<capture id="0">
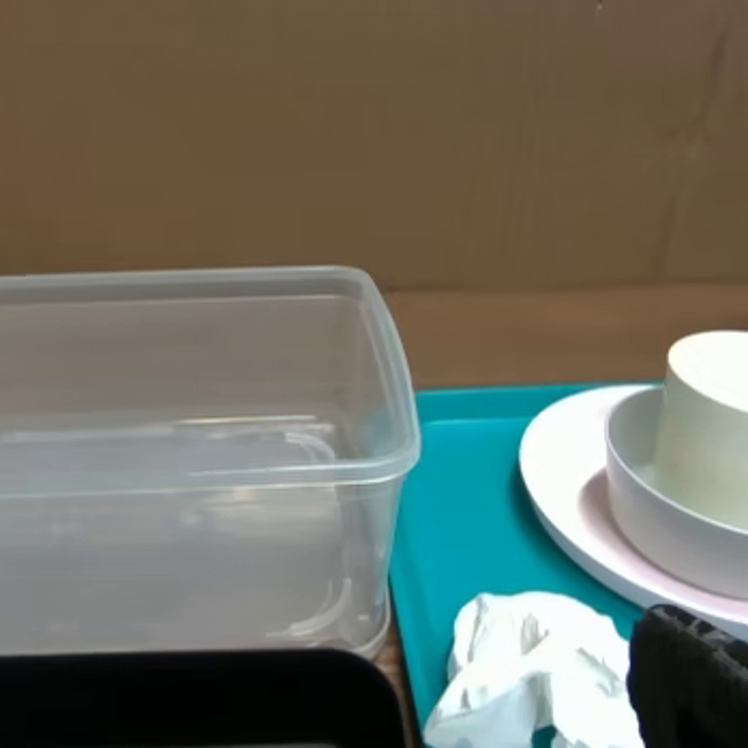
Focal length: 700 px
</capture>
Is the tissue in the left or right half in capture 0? right
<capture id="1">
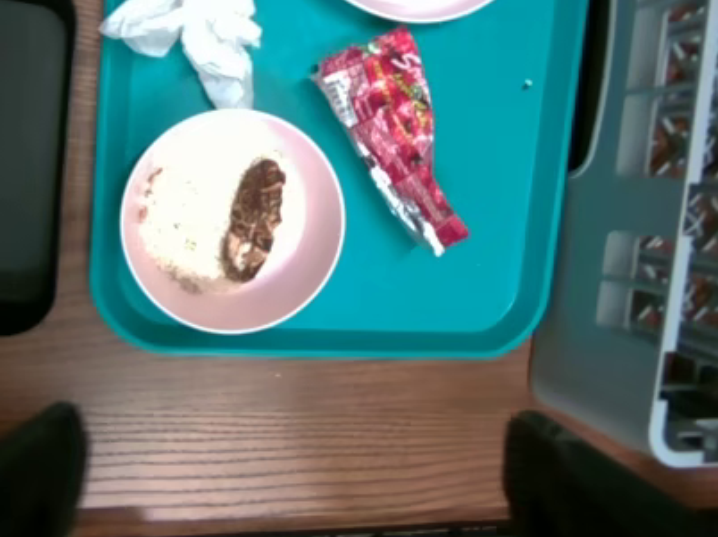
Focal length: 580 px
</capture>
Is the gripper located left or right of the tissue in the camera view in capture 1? right
